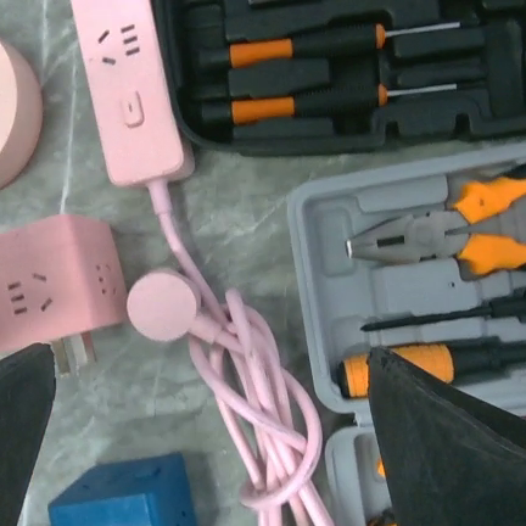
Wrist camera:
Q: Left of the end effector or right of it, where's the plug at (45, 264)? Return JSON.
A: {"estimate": "left"}
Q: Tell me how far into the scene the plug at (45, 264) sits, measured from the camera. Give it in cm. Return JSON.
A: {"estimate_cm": 25.8}
